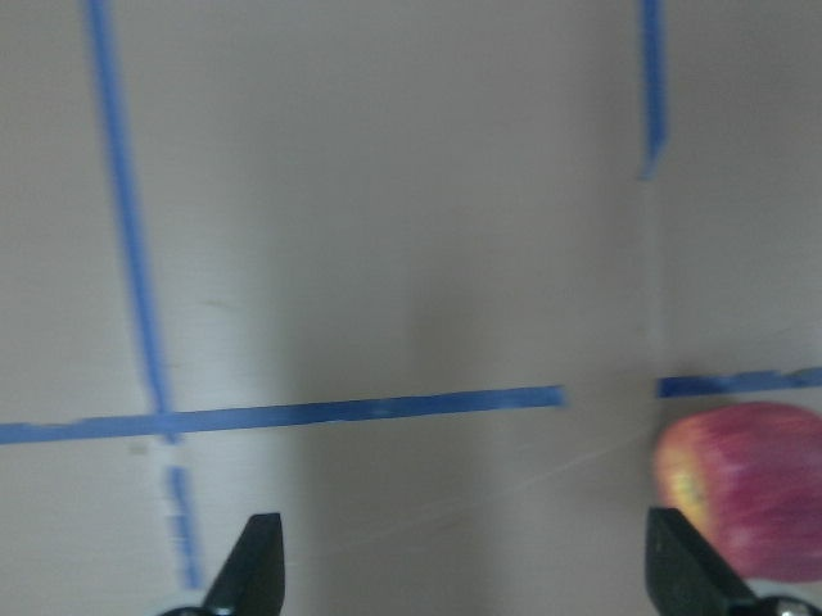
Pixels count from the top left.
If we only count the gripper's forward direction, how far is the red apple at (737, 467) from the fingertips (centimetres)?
Roughly 7.4 centimetres.

